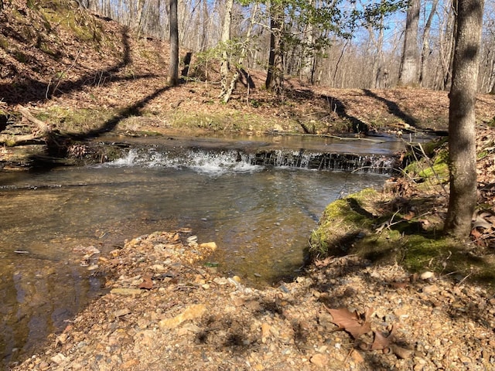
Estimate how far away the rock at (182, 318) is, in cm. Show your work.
Opposite edges: (159, 326), (206, 307)
True size ≈ 41.8 cm
Size in the image = √((206 − 159)² + (326 − 307)²) = 51 px
Focal length ≈ 330 px
Depth = focal length × true size ÷ size in the image = 330 × 41.8 ÷ 51 = 270.5 cm
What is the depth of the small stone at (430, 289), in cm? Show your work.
Opposite edges: (422, 290), (438, 288)
True size ≈ 13.5 cm
Size in the image = √((438 − 422)² + (290 − 288)²) = 16 px
Depth = focal length × true size ÷ size in the image = 330 × 13.5 ÷ 16 = 278.4 cm
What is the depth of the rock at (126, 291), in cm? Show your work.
Opposite edges: (109, 291), (142, 292)
True size ≈ 31.8 cm
Size in the image = √((142 − 109)² + (292 − 291)²) = 33 px
Depth = focal length × true size ÷ size in the image = 330 × 31.8 ÷ 33 = 318.0 cm
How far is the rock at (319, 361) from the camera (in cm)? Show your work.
Opposite edges: (309, 360), (327, 360)
True size ≈ 12.4 cm
Size in the image = 327 − 309 = 18 px
Depth = focal length × true size ÷ size in the image = 330 × 12.4 ÷ 18 = 227.3 cm
